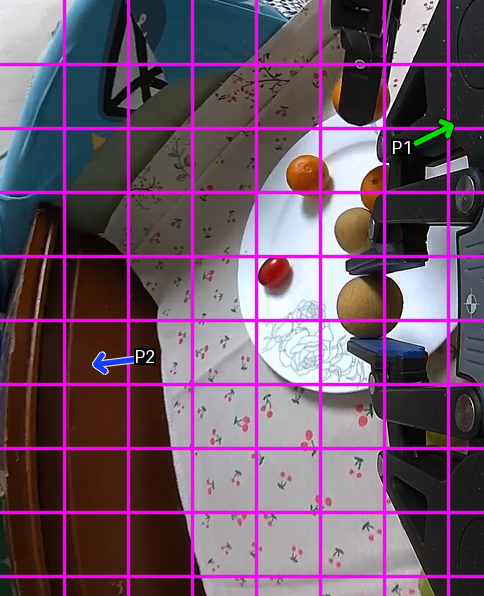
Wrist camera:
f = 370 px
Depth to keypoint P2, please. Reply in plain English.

The depth is 358 millimetres.

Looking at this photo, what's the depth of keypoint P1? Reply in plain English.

I'd estimate 58 millimetres.

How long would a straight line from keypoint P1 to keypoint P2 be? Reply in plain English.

Roughly 369 millimetres.

